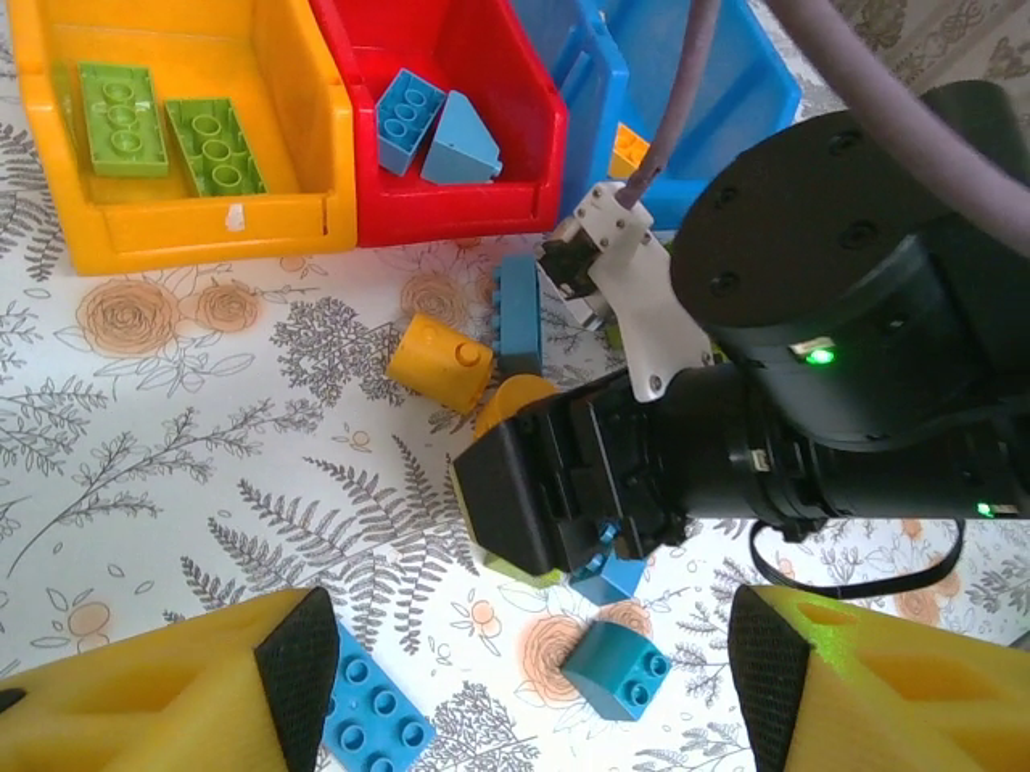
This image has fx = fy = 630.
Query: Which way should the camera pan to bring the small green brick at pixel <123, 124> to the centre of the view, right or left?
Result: Left.
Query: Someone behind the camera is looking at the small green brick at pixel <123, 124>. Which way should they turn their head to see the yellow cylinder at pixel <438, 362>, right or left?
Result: Right.
